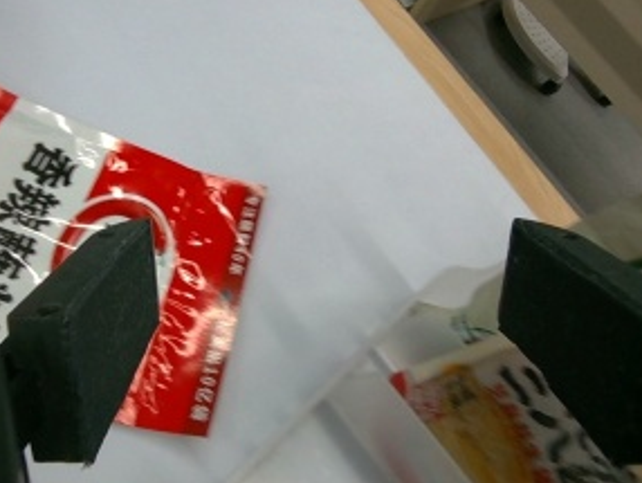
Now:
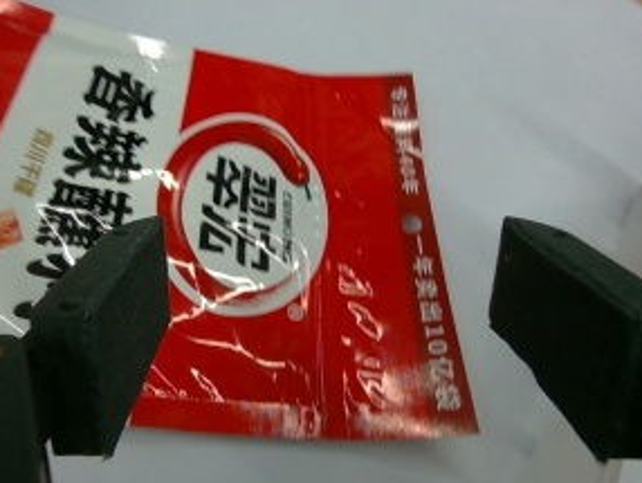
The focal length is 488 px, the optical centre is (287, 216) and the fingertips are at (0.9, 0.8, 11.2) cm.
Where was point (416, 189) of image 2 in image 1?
[239, 272]
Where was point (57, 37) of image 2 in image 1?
[16, 115]
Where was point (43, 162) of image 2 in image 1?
out of view
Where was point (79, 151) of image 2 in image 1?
[10, 204]
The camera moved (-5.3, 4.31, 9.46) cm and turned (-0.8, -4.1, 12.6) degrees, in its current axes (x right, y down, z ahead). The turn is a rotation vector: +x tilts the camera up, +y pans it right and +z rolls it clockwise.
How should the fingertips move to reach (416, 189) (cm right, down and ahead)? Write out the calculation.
Same point in image 1: (239, 272)
Lens distortion: small
Corrected for the turn = (239, 272) rotated by (0.8, 4.1, -12.6) degrees = (286, 270)
Shift in x = 286 - 416 = -130 px
Pixels from centre = 286 - 287 = -1 px
Depth = (focal length · move right - pixels from centre · move ahead) / shift = (488 · (-5.3) - (-1) · 9.46) / (-130) = (-2586.4 - (-9.46)) / (-130) = -2576.94 / (-130) = 19.8 cm
Right of the camera = (x - centre x) · depth / focal length = (416 - 287) · 19.8 / 488 = 5.2 cm
Down from the camera = (y - centre y) · depth / focal length = (189 - 216) · 19.8 / 488 = -1.1 cm
From the fingertips = (right, down, depth) - fingertips = (5.2, -1.1, 19.8) - (0.9, 0.8, 11.2) = (4.3, -1.9, 8.6) cm
Between the fingers? no
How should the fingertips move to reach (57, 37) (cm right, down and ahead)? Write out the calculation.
Same point in image 1: (16, 115)
Lens distortion: small
Corrected for the turn = (16, 115) rotated by (0.8, 4.1, -12.6) degrees = (44, 168)
Shift in y = 168 - 37 = 131 px
Pixels from centre = 168 - 216 = -48 px
Depth = (focal length · move down - pixels from centre · move ahead) / shift = (488 · 4.31 - (-48) · 9.46) / 131 = (2103.28 - (-454.08)) / 131 = 2557.36 / 131 = 19.5 cm
Right of the camera = (x - centre x) · depth / focal length = (57 - 287) · 19.5 / 488 = -9.2 cm
Down from the camera = (y - centre y) · depth / focal length = (37 - 216) · 19.5 / 488 = -7.2 cm
From the fingertips = (right, down, depth) - fingertips = (-9.2, -7.2, 19.5) - (0.9, 0.8, 11.2) = (-10.1, -8.0, 8.3) cm
Between the fingers? no
